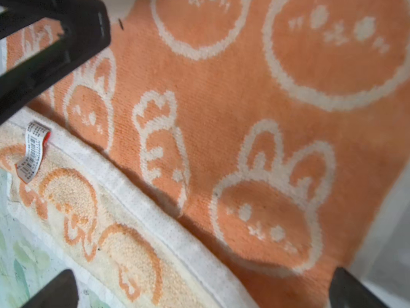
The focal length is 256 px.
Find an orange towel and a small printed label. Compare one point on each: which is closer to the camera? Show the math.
Orange towel: pixel (319, 84), depth ≈ 9.3 cm
Small printed label: pixel (32, 152), depth ≈ 17.6 cm
Comparison: 9.3 < 17.6
Closer to the camera: orange towel
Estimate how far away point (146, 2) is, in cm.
12.5
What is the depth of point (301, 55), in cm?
9.4
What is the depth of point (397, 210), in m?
0.09
